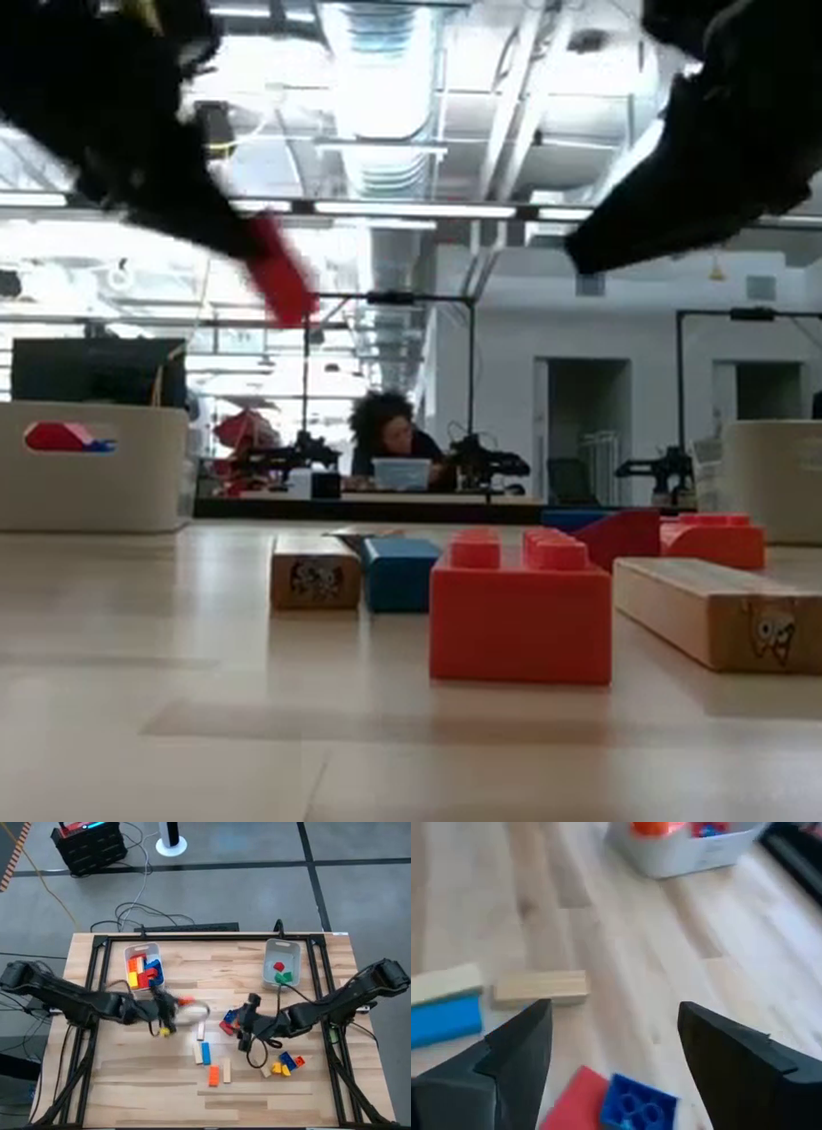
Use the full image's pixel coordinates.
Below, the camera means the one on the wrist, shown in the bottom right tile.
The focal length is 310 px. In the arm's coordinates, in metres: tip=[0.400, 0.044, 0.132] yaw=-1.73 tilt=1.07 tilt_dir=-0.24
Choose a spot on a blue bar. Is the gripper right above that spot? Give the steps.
Blue bar: pixel (422, 1024)
Going straight down, the gripper lands at: (578, 1108)
Gap right in the picture: about -0.112 m
Gap up in the picture: about 0.049 m
Picture right, in the arm's axes = (cos(yaw), sin(yaw)) = (cos(-1.73), sin(-1.73)) = (-0.159, -0.987)
Picture up, in the arm's axes = (-sin(yaw), cos(yaw)) = (0.987, -0.159)
Move = gap right * picture right + gap up * picture up = -0.112 * (-0.159, -0.987) + 0.049 * (0.987, -0.159) = (0.066, 0.103) m
New position = tip + move = (0.400, 0.044) + (0.066, 0.103) = (0.466, 0.147) m
Length of the move = sqrt(0.066^2 + 0.103^2) = 0.122 m
Lined up (within 0.02 m)? 0.122 >= 0.02, so no
